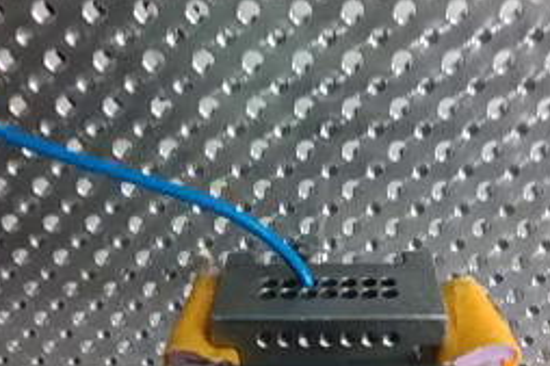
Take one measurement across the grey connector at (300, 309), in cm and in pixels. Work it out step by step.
Physical span ≈ 4.1 cm
Opposite edges: (213, 309), (442, 309)
Span in the image = 442 - 213 = 229 px
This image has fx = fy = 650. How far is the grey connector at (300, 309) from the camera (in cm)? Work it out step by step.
Depth = focal length · physical span / span in the image = 650 · 4.1 / 229 = 11.6 cm
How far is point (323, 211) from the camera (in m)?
0.30
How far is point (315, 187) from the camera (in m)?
0.29
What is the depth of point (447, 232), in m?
0.30
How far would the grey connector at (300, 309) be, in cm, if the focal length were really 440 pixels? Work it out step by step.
Depth = focal length · physical span / span in the image = 440 · 4.1 / 229 = 7.9 cm
